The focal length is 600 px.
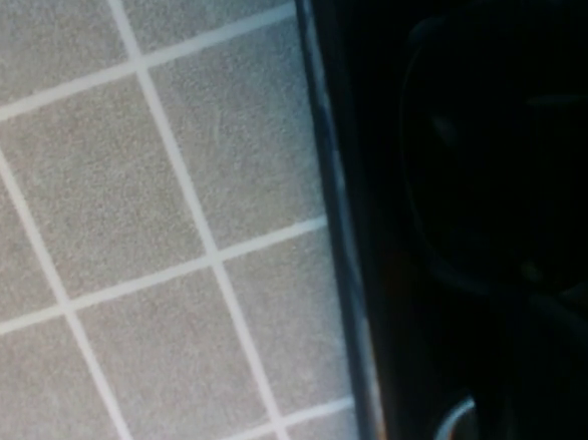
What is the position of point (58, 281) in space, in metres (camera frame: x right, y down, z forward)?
(-0.058, 0.015, 0.149)

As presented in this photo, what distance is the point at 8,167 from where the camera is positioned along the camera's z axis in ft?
0.468

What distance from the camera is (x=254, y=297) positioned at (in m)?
0.151

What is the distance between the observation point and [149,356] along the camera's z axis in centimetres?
15.4

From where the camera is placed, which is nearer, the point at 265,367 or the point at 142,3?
the point at 142,3

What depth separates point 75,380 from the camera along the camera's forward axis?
0.510 ft

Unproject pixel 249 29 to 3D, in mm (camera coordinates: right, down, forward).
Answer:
(-10, -43, 136)

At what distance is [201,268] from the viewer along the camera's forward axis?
0.489 feet

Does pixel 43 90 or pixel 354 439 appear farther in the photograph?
pixel 354 439

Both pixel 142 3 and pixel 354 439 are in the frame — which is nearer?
pixel 142 3

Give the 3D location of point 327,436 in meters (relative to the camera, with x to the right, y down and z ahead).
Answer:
(0.009, 0.057, 0.160)

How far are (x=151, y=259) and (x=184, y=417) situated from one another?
1.72 inches

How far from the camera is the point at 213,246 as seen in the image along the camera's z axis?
5.82 inches

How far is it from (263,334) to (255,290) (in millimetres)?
12

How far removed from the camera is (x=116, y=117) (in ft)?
0.461

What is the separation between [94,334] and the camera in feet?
0.501

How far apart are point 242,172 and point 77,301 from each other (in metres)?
0.053

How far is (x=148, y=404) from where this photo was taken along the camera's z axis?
15.7 cm

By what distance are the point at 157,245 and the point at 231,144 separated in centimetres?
3.1
